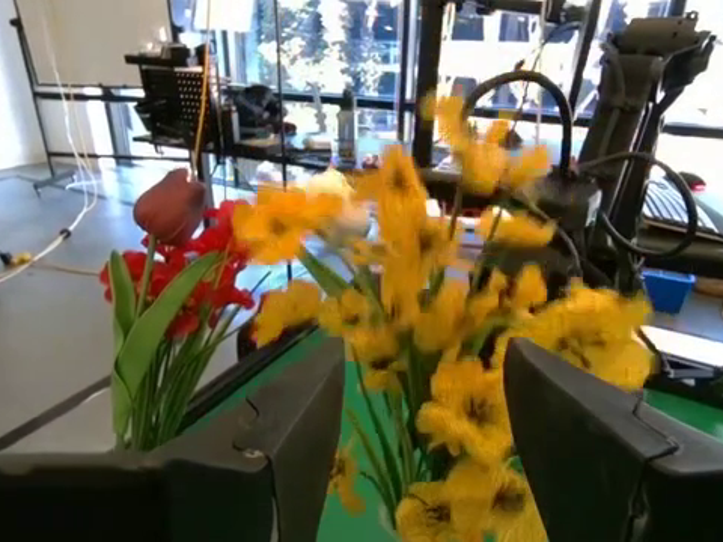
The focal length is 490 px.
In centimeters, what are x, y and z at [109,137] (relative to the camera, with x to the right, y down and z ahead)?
(-216.5, -114.6, 428.0)

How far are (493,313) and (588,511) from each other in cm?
9.6

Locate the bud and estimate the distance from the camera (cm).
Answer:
(167, 204), 28.9 cm

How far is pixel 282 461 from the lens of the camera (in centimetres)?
6.2

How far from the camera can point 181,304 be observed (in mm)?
288

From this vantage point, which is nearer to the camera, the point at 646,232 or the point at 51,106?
the point at 646,232

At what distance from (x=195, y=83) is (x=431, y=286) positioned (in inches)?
96.35

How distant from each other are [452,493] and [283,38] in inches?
156.90

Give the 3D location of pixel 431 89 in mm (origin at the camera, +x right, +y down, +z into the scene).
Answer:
(149, -382, 1023)

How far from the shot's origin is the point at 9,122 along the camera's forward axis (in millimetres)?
4079

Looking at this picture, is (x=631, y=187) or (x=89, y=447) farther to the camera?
(x=89, y=447)

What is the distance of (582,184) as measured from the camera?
354 mm

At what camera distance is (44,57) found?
12.315ft

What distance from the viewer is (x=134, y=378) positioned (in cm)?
28.6

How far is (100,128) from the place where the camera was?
425.7 centimetres

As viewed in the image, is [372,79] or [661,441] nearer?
[661,441]

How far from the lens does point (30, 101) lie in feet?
13.68

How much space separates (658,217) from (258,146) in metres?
1.87
